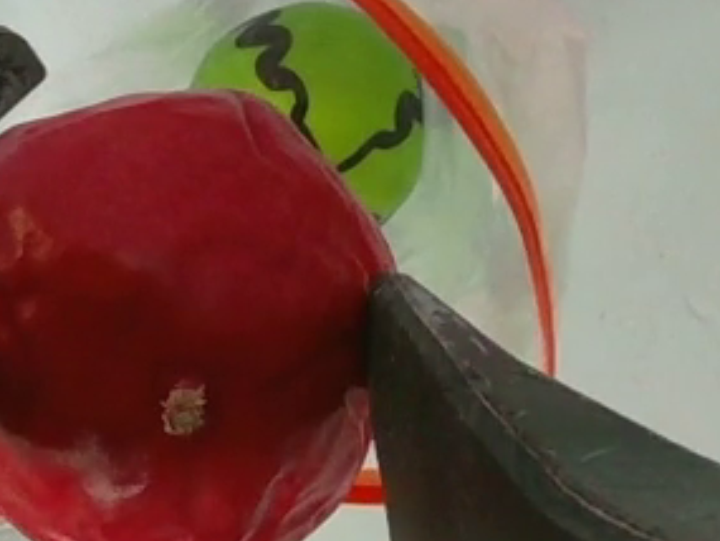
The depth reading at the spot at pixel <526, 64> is 39.3 centimeters.
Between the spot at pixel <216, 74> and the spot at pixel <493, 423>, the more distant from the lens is the spot at pixel <216, 74>.
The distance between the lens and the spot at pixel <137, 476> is 13.2 centimeters.
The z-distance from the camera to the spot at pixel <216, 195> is 13.5 centimeters.
